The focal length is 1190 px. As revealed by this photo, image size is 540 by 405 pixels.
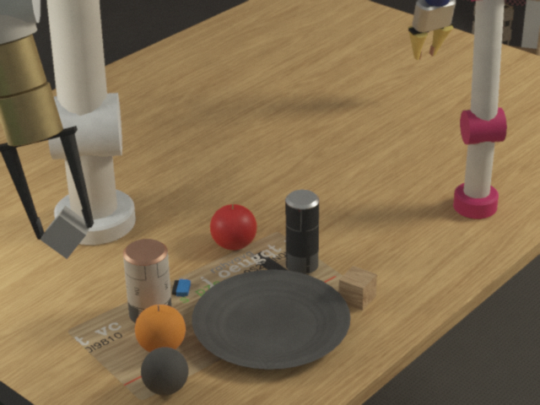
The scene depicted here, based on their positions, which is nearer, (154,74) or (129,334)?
(129,334)

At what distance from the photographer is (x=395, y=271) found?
6.257 feet

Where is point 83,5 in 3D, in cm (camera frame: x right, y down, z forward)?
(-28.5, -30.1, 181.0)

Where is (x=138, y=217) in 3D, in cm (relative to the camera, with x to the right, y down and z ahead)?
(-22.6, 2.5, 204.7)

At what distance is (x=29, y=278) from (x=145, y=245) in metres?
0.251

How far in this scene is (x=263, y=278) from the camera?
186.9cm

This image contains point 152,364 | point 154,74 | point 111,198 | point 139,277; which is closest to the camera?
point 152,364

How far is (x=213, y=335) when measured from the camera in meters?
1.757

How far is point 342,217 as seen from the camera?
2040 millimetres

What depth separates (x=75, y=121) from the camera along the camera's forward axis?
6.154ft

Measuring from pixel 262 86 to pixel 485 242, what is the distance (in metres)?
0.680

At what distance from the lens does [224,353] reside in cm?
171.5

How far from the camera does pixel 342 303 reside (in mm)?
1808

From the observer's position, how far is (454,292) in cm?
185.9

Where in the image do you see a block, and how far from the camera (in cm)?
(65,232), 148.0 cm

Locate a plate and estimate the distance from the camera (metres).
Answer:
[271,319], 1.800 metres

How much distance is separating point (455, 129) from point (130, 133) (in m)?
0.627

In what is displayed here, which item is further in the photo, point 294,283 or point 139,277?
point 294,283

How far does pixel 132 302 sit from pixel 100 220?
245mm
